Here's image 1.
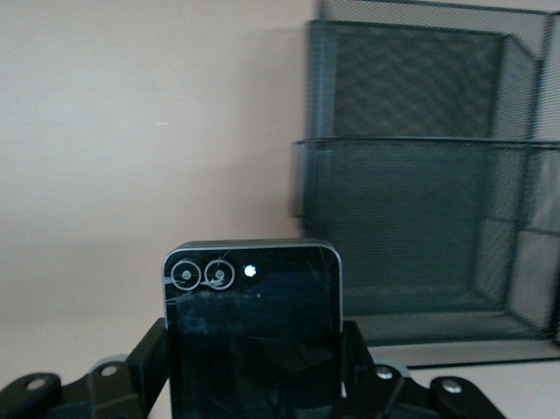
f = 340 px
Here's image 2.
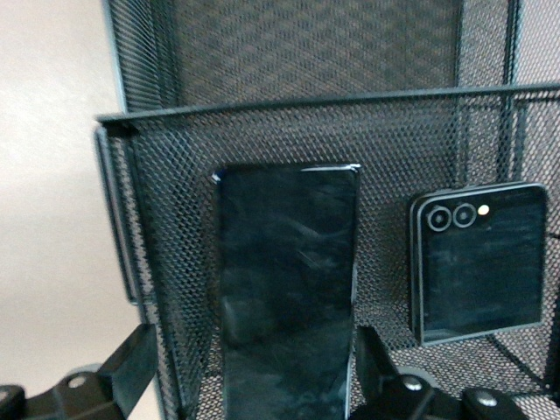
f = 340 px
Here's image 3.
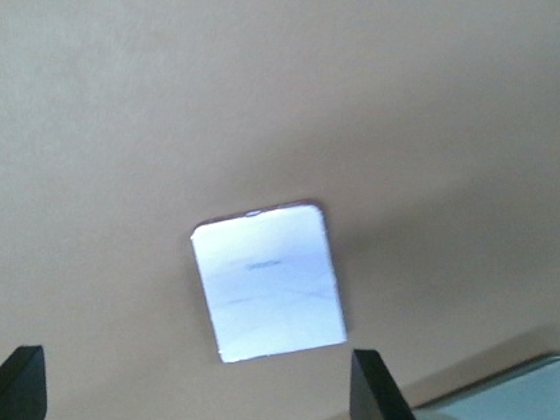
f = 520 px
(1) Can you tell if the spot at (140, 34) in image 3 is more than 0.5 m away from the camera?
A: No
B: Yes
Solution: A
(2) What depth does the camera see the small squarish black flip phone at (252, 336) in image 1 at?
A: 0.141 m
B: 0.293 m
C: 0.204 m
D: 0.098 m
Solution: A
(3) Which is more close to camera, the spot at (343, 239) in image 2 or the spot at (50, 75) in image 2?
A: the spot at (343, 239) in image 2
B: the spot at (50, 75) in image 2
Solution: A
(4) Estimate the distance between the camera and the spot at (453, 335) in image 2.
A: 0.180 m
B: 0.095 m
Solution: A
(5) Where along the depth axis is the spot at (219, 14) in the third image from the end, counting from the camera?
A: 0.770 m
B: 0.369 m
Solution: B
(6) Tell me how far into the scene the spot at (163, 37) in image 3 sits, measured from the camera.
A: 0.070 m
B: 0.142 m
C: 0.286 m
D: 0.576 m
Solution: C
